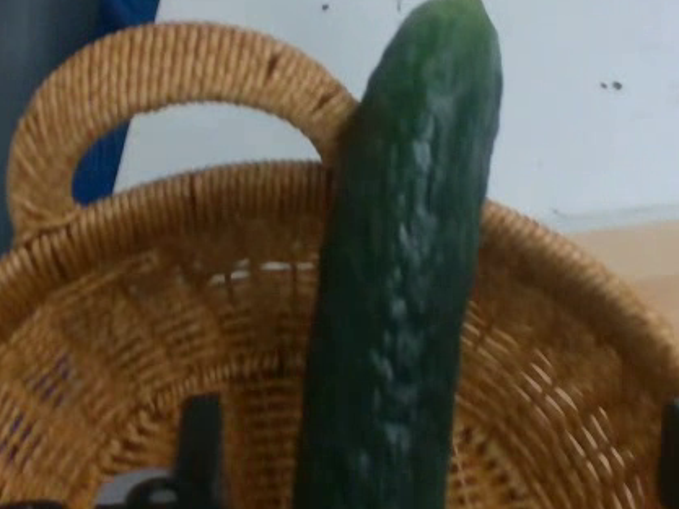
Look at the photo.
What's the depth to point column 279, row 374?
341 mm

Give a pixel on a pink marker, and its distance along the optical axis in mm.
No pink marker in this image

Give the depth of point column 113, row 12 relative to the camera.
645 mm

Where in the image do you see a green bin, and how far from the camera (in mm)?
Not in view

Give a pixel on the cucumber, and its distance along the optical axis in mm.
column 399, row 329, 231 mm

